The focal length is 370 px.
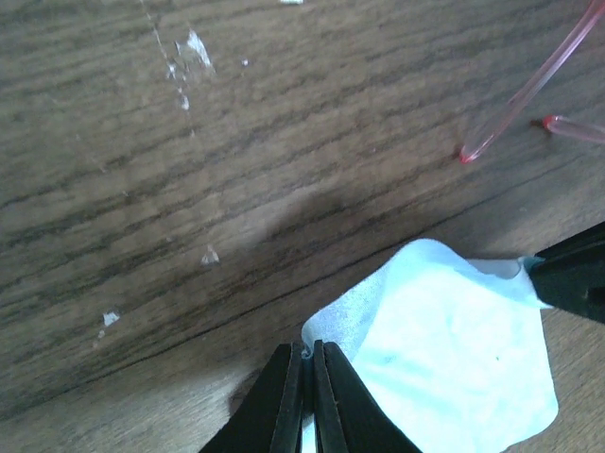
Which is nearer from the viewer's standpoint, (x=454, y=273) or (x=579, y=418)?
(x=454, y=273)

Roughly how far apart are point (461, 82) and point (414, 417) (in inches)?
5.11

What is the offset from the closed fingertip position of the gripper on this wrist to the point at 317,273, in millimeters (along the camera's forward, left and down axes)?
(35, -3, -20)

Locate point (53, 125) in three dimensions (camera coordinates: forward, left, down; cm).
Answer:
(10.0, 6.9, -2.8)

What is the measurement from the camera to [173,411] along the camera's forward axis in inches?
4.55

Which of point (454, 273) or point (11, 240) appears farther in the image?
point (454, 273)

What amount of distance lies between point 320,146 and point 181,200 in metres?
0.049

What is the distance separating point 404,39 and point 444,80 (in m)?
0.023

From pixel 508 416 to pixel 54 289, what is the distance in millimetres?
179

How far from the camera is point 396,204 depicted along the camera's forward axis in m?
0.139

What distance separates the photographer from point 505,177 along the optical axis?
15.7 cm

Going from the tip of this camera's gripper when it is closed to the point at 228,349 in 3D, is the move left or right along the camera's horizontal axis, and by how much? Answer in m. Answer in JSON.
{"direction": "left", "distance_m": 0.026}

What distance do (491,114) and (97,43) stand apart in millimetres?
144

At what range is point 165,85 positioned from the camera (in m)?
0.110

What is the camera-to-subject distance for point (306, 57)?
4.87 inches

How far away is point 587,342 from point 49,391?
226 mm

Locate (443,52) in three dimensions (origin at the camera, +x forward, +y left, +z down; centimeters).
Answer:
(14.2, -5.3, -6.9)

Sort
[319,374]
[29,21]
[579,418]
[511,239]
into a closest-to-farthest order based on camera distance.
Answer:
[319,374] → [29,21] → [511,239] → [579,418]

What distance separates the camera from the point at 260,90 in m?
0.119

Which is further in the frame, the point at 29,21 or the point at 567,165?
the point at 567,165

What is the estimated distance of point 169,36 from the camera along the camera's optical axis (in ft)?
0.358

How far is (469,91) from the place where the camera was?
14.8 cm

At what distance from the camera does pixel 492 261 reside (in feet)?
0.455

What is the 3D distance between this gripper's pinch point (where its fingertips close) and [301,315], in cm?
3.4

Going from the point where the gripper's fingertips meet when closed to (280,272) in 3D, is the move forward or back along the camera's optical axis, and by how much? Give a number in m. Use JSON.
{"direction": "forward", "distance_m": 0.030}

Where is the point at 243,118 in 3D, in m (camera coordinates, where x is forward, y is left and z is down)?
(0.118, 0.020, -0.035)

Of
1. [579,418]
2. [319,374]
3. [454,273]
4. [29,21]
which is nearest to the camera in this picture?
[319,374]
